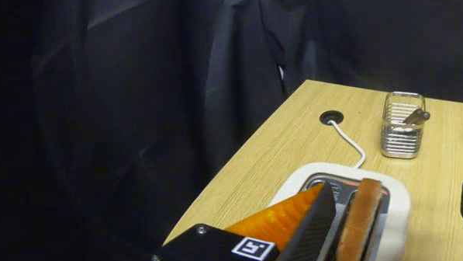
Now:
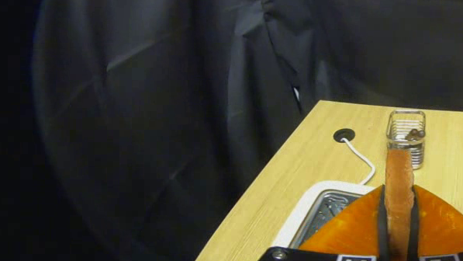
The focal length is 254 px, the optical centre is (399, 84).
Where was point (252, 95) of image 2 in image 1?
[234, 70]
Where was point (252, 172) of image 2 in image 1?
[227, 151]
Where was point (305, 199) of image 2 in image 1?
[291, 181]
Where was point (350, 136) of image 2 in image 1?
[338, 119]
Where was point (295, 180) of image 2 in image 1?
[275, 163]
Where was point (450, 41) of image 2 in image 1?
[452, 28]
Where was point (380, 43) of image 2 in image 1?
[377, 24]
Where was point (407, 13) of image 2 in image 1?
out of view
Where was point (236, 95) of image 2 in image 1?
[217, 69]
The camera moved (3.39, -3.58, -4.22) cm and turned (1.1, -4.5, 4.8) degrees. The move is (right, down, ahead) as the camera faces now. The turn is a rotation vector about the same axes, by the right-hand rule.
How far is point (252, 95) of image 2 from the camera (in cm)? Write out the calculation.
Same point in image 1: (234, 70)
Lens distortion: too large to triangulate
Estimated depth ≈ 76.8 cm
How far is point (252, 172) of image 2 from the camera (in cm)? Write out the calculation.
Same point in image 1: (227, 151)
Lens distortion: too large to triangulate
Estimated depth ≈ 78.9 cm
